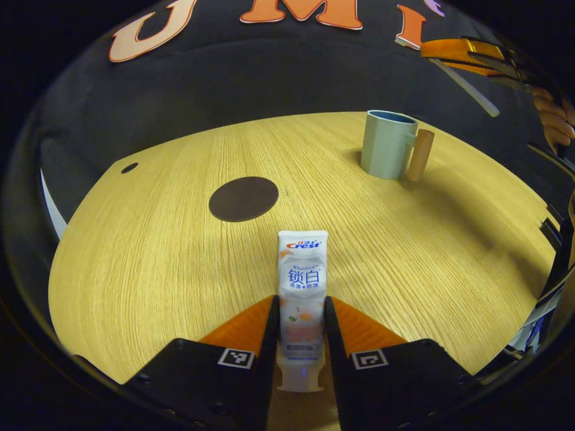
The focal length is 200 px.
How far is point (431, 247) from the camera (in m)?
0.196
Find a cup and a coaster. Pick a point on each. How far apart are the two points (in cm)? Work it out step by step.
Cup: pixel (387, 145), depth ≈ 26.1 cm
Coaster: pixel (243, 198), depth ≈ 26.7 cm
Gap across the image ≈ 22.6 cm
Depth gap = 26.7 - 26.1 = 0.6 cm
Total distance = √(gap across the image² + depth gap²) = √(22.6² + 0.6²) = 22.6 cm
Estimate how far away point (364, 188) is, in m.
0.284
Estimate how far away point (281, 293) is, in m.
0.127
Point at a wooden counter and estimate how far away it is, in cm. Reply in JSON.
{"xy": [153, 266], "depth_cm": 17.7}
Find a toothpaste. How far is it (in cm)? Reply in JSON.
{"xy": [303, 291], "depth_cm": 12.7}
